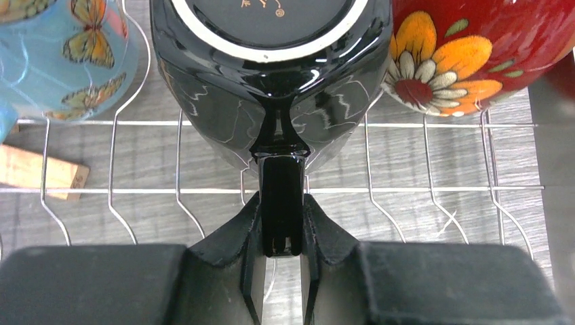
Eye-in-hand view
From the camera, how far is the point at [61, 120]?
16.4 centimetres
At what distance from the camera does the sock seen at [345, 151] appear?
I'd need a view that shows the sock, and this one doesn't.
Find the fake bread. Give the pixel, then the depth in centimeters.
I can't see the fake bread here.
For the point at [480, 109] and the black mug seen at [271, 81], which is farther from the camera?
The point at [480, 109]
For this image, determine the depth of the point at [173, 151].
22.1 centimetres
